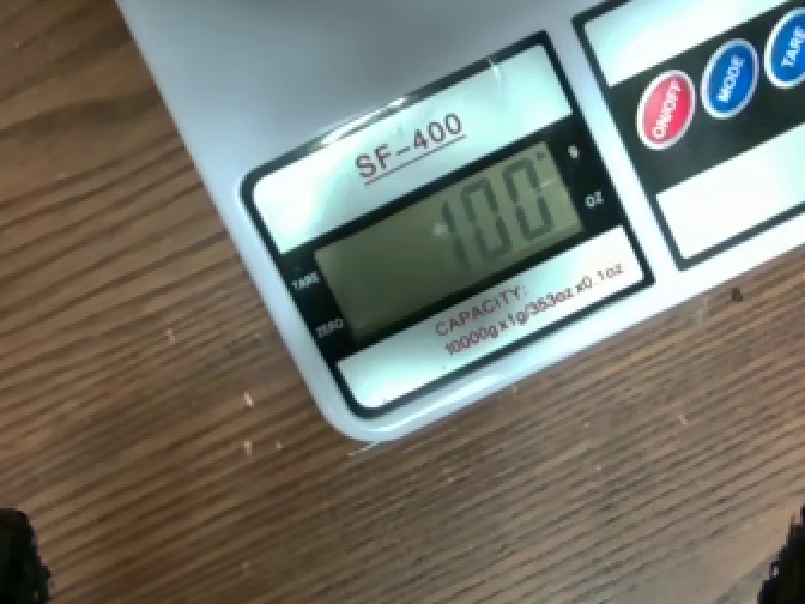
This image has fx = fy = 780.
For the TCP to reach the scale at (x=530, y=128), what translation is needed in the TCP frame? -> 2.2 cm right; 3.1 cm up; 8.3 cm forward
